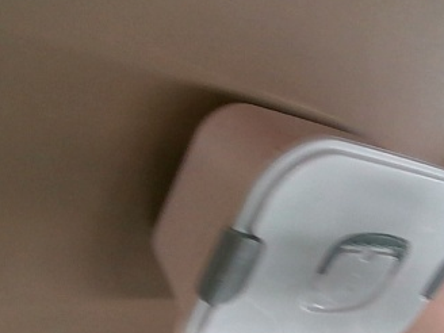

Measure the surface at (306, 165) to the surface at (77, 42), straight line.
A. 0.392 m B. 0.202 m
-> B.
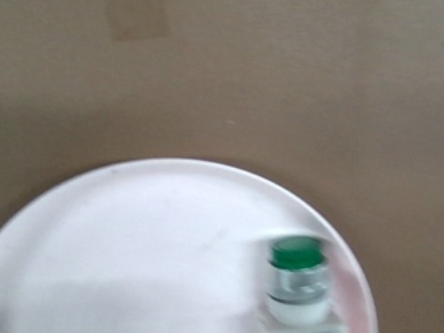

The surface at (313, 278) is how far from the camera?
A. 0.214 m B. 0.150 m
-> A.
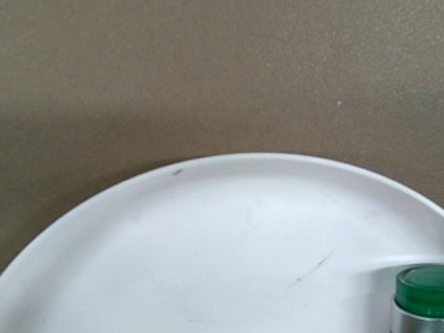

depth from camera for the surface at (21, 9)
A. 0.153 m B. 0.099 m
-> A.
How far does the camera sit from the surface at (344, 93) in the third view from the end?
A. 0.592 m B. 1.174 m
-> A.
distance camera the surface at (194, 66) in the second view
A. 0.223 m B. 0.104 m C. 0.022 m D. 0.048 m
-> A.
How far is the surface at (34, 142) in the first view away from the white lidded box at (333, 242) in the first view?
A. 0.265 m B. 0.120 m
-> A.
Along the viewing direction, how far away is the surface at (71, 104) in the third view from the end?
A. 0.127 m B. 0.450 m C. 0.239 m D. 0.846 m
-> B.
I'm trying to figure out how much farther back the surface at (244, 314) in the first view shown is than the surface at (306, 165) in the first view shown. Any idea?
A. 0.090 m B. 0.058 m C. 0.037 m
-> B.
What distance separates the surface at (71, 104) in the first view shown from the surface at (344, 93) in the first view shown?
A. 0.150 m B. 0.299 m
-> B.
